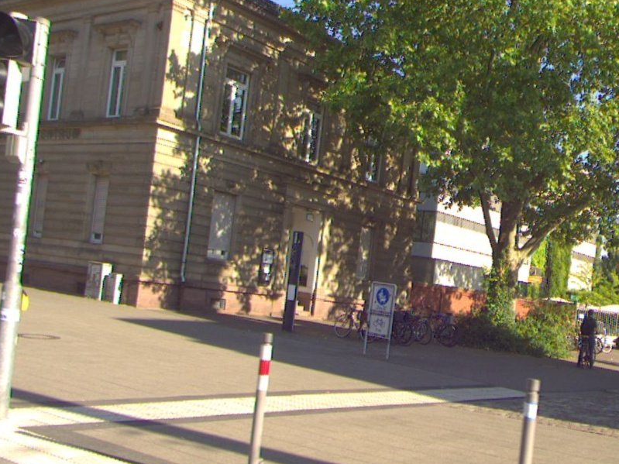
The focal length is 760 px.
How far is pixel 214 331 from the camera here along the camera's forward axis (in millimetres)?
19471

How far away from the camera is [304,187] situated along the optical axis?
28265 millimetres

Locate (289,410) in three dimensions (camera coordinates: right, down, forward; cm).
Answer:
(-23, 211, 950)

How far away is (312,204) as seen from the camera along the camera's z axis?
28.7 metres

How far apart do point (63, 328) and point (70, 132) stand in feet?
40.0

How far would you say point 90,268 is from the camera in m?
25.0

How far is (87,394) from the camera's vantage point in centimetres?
932

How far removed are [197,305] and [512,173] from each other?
36.6 feet

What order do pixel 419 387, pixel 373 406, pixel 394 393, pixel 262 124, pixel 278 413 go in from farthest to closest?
1. pixel 262 124
2. pixel 419 387
3. pixel 394 393
4. pixel 373 406
5. pixel 278 413

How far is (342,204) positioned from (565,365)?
430 inches

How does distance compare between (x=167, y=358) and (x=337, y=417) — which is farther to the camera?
(x=167, y=358)

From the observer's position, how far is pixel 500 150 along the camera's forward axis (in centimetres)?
1828

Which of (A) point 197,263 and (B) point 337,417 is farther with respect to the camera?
(A) point 197,263

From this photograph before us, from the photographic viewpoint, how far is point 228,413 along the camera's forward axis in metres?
8.88

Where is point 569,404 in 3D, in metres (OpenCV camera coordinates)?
(4.57, 2.94, 12.85)

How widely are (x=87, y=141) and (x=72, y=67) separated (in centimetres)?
294

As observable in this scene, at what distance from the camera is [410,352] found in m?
20.6

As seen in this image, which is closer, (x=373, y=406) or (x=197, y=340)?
(x=373, y=406)

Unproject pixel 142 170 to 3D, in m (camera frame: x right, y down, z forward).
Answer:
(-4.79, -1.71, 24.49)

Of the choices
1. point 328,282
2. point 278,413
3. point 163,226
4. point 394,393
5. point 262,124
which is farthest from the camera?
point 328,282

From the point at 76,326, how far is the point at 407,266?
18.2 meters

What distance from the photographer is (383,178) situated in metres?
31.9

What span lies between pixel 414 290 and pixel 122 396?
83.8ft
